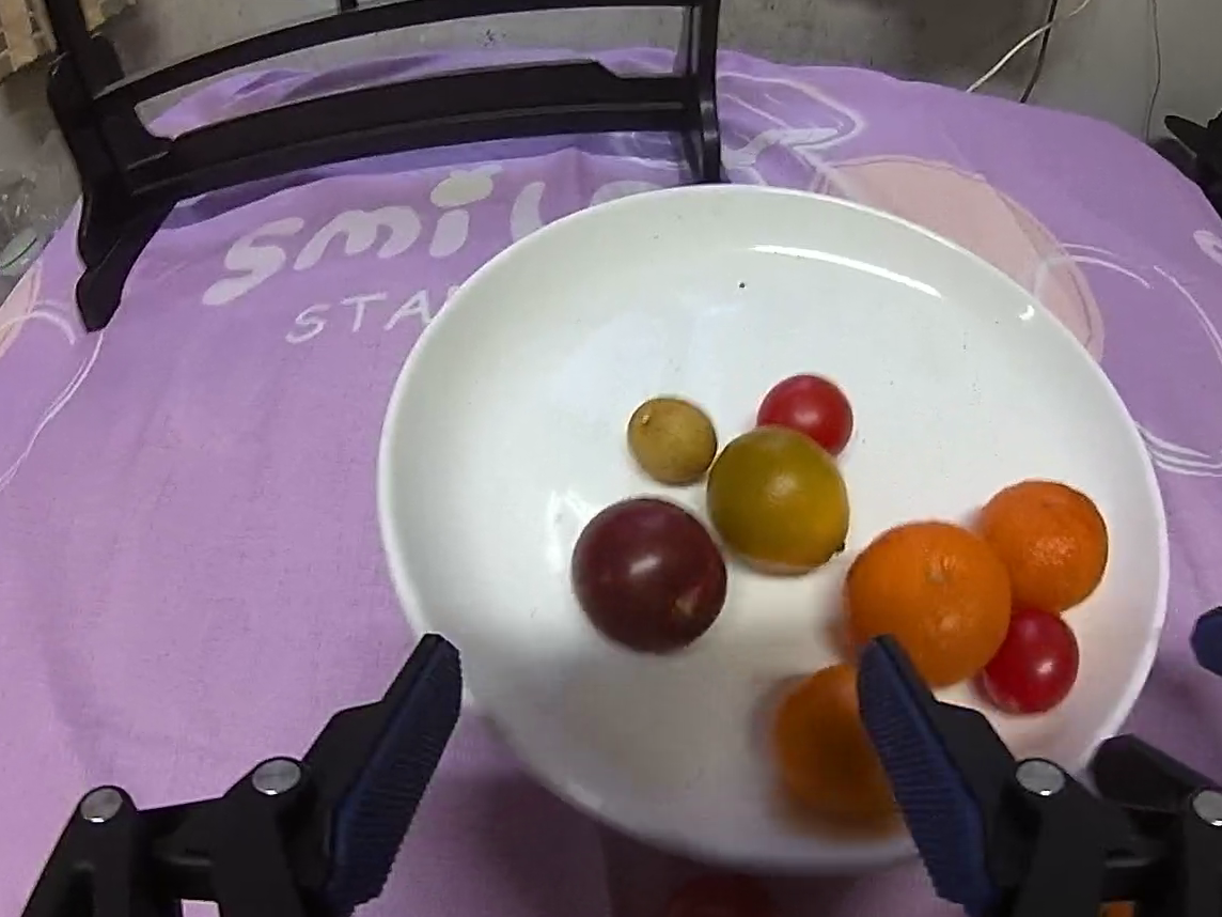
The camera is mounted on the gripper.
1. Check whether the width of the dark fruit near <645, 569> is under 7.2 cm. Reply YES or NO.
YES.
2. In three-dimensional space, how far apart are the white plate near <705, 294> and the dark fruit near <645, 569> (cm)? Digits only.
14.3
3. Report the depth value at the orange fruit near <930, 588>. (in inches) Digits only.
5.8
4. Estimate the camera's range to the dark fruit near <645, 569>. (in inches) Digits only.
5.9
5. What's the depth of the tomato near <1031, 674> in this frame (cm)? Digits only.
14.8
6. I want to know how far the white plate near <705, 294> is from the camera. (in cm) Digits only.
25.5
